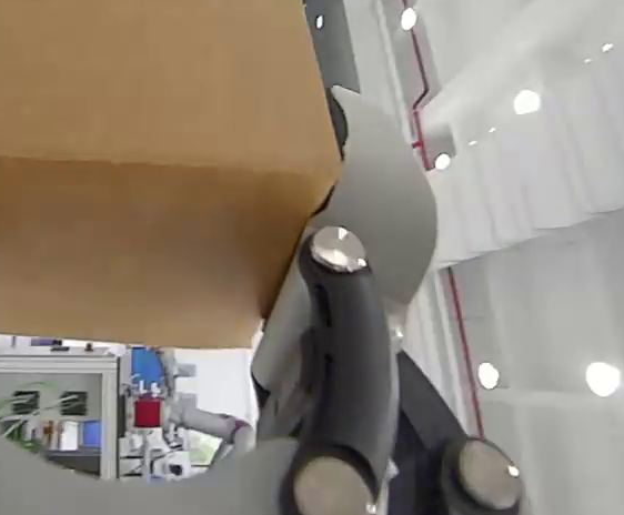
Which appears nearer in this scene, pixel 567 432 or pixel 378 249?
pixel 378 249

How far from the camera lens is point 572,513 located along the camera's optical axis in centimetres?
550.6

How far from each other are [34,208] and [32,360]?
3.176 m

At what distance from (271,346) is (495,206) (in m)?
5.225

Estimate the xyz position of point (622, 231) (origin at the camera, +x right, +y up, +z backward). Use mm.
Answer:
(2216, 213, -4606)

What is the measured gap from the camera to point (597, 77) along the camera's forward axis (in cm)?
400.9

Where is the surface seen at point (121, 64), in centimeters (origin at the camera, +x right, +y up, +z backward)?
(-3.0, 3.0, -8.0)

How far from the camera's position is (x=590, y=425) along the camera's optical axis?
5.209m

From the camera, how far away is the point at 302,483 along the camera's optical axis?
68 millimetres

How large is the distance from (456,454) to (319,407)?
0.079ft

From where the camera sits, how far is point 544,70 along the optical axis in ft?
15.540

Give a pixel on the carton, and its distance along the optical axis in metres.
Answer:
[89,119], 0.075 metres

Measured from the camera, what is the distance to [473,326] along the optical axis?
635.0 centimetres

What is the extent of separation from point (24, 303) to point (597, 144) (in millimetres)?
4552

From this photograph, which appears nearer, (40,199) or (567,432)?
(40,199)

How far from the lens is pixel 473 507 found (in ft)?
0.284

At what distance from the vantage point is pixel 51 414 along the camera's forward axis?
2.867 m

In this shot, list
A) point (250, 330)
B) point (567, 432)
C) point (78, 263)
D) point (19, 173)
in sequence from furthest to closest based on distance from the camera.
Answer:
point (567, 432) → point (250, 330) → point (78, 263) → point (19, 173)
